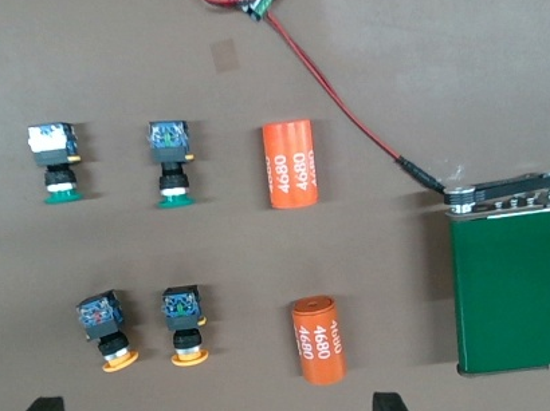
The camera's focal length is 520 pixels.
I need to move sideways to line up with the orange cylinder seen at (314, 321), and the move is 2.7 in to the right.
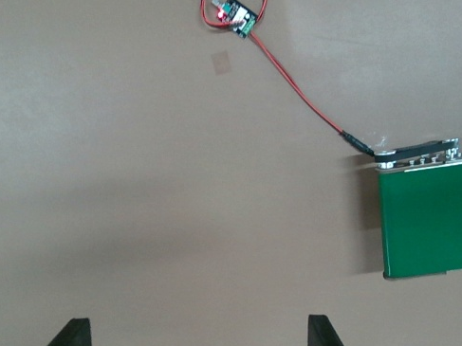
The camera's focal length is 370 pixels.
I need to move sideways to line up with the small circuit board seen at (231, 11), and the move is 0.8 in to the right.
